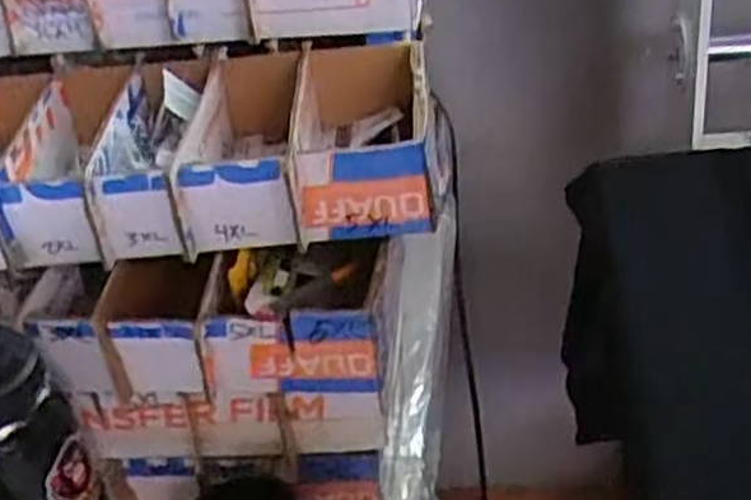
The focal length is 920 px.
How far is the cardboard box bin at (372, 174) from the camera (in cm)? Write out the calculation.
Endpoints: (364, 45), (363, 238)
Real size ≈ 14.1 cm
Apparent size = √((364 − 363)² + (238 − 45)²) = 193 px
Depth = focal length × real size / apparent size = 920 × 14.1 / 193 = 67.2 cm
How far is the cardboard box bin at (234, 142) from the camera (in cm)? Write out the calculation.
Endpoints: (235, 57), (233, 249)
Real size ≈ 14.1 cm
Apparent size = √((235 − 233)² + (249 − 57)²) = 192 px
Depth = focal length × real size / apparent size = 920 × 14.1 / 192 = 67.6 cm
